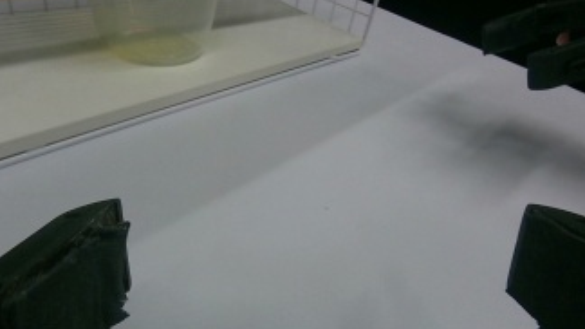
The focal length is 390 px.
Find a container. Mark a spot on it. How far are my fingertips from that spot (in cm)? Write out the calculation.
Where the fingertips would meet: at (315, 228), depth ≈ 11.4 cm
Container: at (152, 18), depth ≈ 26.1 cm
Forward = object depth - fingertip depth = 26.1 - 11.4 = 14.7 cm
Right of the fingertips ≈ -9.6 cm
Down from the fingertips ≈ -13.0 cm
Straight-line distance = sqrt(forward^2 + right^2 + down^2) = sqrt(14.7^2 + (-9.6)^2 + (-13.0)^2) = 21.8 cm
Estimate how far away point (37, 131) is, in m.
0.21
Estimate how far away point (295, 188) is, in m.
0.24
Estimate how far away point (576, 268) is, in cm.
7.3
